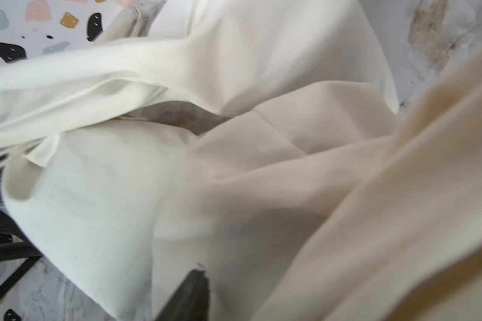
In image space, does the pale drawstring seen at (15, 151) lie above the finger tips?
Yes
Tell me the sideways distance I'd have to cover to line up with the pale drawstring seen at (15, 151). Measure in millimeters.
Left by 160 millimeters
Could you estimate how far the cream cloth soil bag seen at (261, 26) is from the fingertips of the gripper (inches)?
4.6 inches
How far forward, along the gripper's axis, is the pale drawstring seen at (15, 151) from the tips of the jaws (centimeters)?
7.8 centimeters
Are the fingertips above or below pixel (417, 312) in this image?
Above
